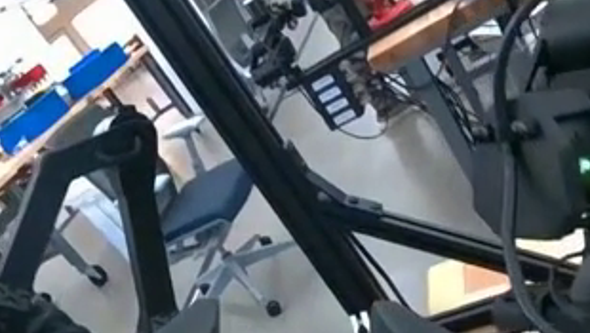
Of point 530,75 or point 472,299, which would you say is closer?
point 530,75

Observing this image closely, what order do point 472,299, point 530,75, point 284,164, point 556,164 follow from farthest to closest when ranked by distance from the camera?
point 472,299 > point 284,164 > point 530,75 > point 556,164

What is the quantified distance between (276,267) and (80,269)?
194.1 centimetres

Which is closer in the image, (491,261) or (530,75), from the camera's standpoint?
(530,75)

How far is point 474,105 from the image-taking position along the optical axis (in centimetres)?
303.8

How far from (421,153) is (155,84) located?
2.602 meters

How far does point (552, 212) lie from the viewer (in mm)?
323

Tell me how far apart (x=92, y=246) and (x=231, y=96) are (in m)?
4.136

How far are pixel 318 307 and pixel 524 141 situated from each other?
7.210ft

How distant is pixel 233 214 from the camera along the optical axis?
8.315 feet

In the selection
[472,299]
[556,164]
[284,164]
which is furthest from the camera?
[472,299]

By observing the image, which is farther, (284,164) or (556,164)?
(284,164)

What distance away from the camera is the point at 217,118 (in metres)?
0.535

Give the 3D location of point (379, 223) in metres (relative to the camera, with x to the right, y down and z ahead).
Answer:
(0.075, 0.052, 0.564)

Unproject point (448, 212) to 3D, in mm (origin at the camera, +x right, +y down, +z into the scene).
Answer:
(601, 185, 2494)

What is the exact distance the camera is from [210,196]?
2669 mm

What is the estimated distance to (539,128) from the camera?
1.070ft

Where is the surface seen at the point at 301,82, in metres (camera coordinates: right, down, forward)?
(0.016, -0.256, 1.960)

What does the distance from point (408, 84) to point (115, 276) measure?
288.8 centimetres

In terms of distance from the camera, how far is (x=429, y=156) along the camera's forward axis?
2.978 m

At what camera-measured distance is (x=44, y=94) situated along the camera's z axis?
14.243ft

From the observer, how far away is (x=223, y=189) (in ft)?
8.664

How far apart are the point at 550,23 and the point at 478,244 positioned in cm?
23.5
